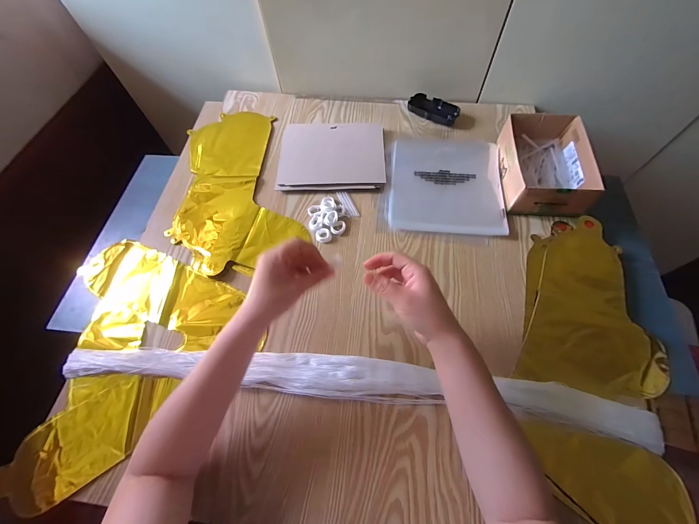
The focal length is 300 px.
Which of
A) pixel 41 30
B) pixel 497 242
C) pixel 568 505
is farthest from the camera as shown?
pixel 41 30

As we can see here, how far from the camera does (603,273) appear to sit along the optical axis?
0.491m

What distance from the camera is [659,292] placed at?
489 mm

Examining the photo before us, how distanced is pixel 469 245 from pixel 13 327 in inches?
41.51

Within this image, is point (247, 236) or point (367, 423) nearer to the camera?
point (367, 423)

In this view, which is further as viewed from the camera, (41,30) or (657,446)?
(41,30)

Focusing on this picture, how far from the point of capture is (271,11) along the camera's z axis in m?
0.584

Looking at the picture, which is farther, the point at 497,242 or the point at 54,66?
the point at 54,66

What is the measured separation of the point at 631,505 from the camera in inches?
14.04

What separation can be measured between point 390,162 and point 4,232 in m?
0.895

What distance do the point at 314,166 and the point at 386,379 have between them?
42.2 centimetres

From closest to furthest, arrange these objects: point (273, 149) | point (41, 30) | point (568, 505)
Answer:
1. point (568, 505)
2. point (273, 149)
3. point (41, 30)

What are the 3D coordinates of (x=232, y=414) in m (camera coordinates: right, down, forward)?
(-0.163, 0.214, 0.420)

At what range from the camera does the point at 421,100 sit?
66.8 cm

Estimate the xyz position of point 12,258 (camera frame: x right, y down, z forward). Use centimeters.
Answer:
(-79.8, -0.9, 71.4)

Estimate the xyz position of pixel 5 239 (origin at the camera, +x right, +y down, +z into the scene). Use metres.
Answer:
(-0.798, -0.053, 0.699)

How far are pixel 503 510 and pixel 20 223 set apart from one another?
3.575 feet

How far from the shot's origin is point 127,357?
431 mm

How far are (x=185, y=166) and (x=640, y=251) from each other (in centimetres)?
87.8

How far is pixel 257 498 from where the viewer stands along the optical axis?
372mm

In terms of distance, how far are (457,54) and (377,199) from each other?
0.367 m

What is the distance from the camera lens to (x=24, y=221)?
731 mm

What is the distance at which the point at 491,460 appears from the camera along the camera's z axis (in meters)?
0.307
